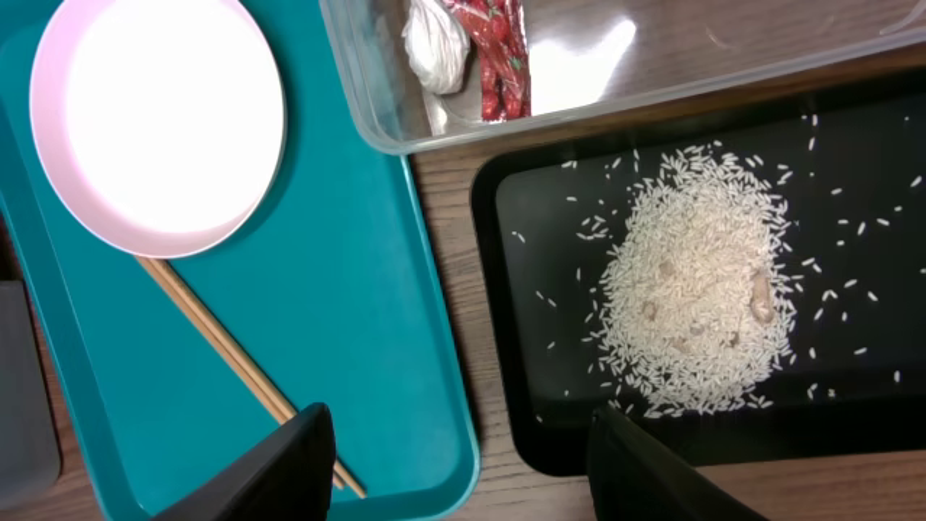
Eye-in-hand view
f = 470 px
To aim the arm at the red wrapper near x=510, y=65, jog it 0.03 m right and 0.06 m up.
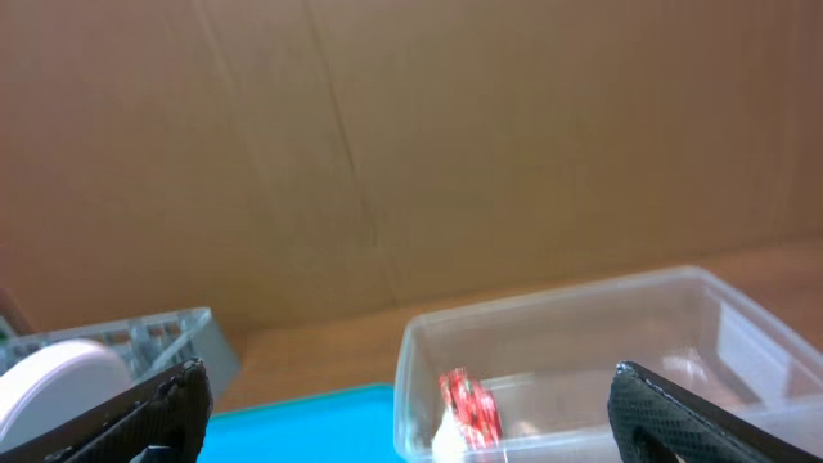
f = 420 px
To aim the arm at the red wrapper, jog it 0.06 m right and 0.26 m down.
